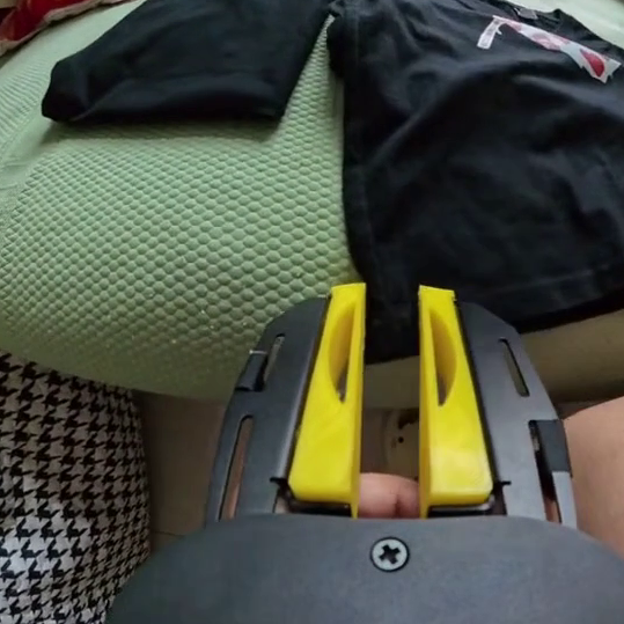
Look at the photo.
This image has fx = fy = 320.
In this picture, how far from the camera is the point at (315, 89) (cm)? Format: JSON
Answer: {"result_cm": 20.7}
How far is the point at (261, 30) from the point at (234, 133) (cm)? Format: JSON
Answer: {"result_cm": 11.3}
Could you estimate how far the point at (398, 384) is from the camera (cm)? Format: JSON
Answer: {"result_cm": 18.8}
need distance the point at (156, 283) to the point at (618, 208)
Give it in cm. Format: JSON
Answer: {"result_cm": 30.6}
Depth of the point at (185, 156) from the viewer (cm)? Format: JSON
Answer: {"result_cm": 19.6}
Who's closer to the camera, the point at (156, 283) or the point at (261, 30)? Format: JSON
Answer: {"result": "point at (156, 283)"}
